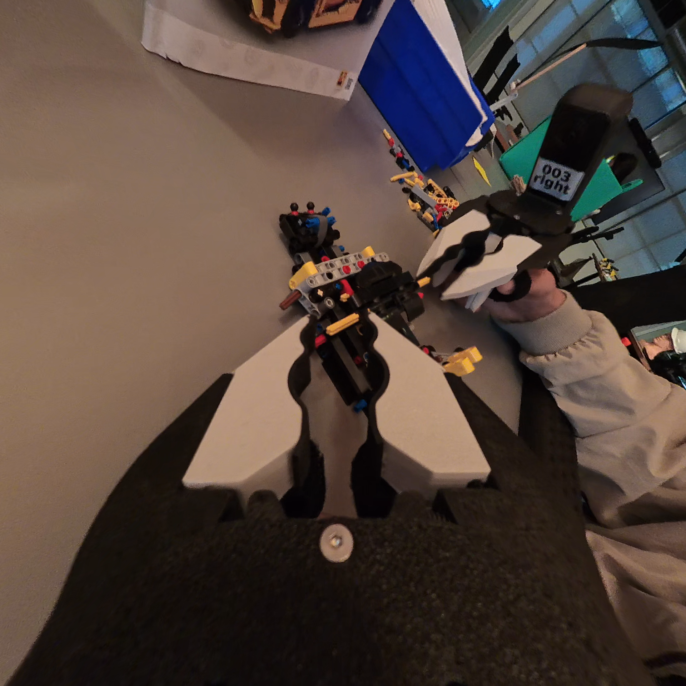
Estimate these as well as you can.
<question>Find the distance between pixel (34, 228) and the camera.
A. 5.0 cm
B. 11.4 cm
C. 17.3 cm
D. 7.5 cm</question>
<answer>B</answer>
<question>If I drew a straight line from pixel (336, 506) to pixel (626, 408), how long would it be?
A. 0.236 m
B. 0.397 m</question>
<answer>B</answer>
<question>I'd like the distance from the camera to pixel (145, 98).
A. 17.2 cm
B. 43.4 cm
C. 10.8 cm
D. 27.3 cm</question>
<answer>A</answer>
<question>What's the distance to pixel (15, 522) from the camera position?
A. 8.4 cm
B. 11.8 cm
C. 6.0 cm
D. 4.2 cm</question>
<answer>A</answer>
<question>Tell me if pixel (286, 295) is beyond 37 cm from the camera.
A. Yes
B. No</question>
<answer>B</answer>
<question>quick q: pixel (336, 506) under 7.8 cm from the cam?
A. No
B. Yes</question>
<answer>A</answer>
